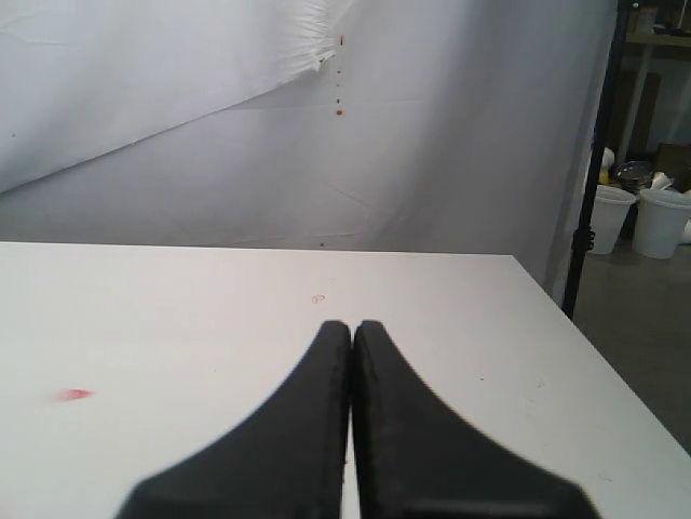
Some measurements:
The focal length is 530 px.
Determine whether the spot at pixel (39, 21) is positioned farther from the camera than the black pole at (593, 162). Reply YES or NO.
NO
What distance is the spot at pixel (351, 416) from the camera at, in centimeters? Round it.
11
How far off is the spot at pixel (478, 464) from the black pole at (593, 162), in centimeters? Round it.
102
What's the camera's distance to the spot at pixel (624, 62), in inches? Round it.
135
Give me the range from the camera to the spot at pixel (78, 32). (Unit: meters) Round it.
0.83
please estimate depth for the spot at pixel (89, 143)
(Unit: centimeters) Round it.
90
